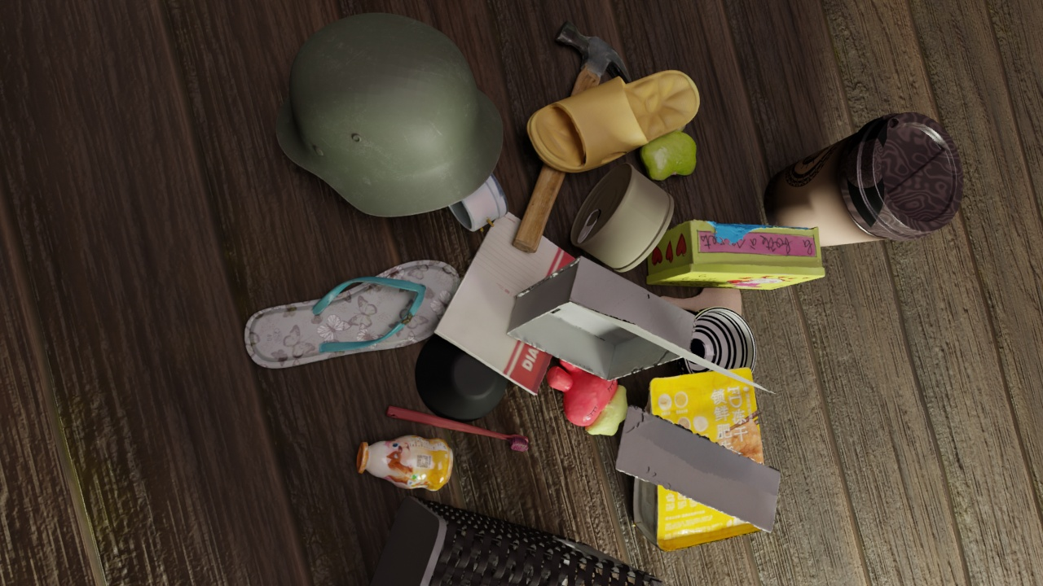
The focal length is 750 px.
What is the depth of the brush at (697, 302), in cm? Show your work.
Edge pixels: (662, 297), (742, 301)
Physical size parallel to the image plane ≈ 11.8 cm
Size in the image = √((742 − 662)² + (301 − 297)²) = 80 px
Depth = focal length × physical size ÷ size in the image = 750 × 11.8 ÷ 80 = 110.6 cm
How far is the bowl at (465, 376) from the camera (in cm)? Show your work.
Edge pixels: (418, 354), (498, 404)
Physical size parallel to the image plane ≈ 11.7 cm
Size in the image = √((498 − 418)² + (404 − 354)²) = 94 px
Depth = focal length × physical size ÷ size in the image = 750 × 11.7 ÷ 94 = 93.4 cm
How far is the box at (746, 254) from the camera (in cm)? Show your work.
Edge pixels: (648, 258), (824, 267)
Physical size parallel to the image plane ≈ 24.8 cm
Size in the image = √((824 − 648)² + (267 − 258)²) = 176 px
Depth = focal length × physical size ÷ size in the image = 750 × 24.8 ÷ 176 = 105.7 cm
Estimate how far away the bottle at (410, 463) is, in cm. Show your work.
Edge pixels: (356, 455), (452, 468)
Physical size parallel to the image plane ≈ 11.5 cm
Size in the image = √((452 − 356)² + (468 − 455)²) = 97 px
Depth = focal length × physical size ÷ size in the image = 750 × 11.5 ÷ 97 = 88.9 cm
